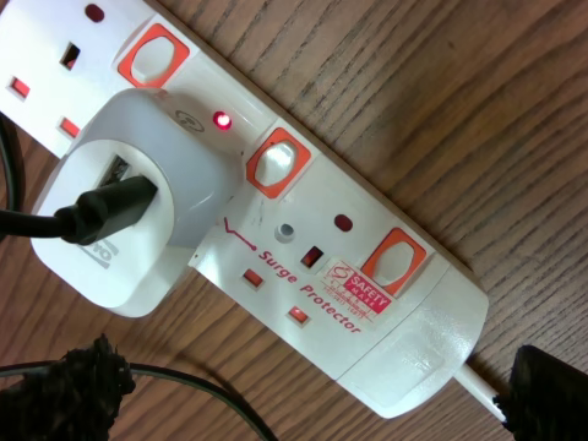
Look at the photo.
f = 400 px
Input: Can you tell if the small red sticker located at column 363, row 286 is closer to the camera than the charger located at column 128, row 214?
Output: no
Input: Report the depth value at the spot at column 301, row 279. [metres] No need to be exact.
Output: 0.15
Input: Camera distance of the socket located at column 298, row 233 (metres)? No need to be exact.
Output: 0.14
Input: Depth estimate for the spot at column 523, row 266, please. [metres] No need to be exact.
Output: 0.15
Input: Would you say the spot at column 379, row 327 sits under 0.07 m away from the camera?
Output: no
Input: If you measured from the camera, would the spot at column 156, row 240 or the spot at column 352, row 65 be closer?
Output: spot at column 156, row 240
